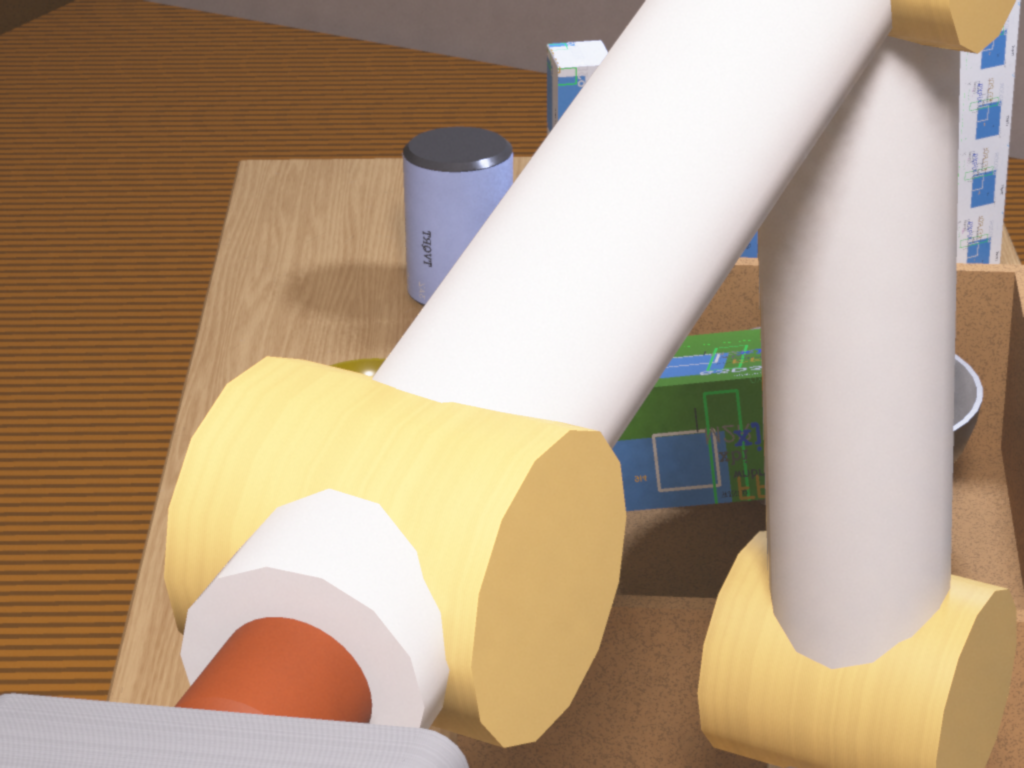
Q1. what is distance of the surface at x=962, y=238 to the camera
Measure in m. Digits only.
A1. 1.80

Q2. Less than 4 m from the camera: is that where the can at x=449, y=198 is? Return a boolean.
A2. true

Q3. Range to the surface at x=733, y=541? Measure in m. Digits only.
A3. 1.50

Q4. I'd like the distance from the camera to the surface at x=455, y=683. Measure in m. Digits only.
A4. 0.71

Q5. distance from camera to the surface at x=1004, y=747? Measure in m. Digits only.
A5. 1.23

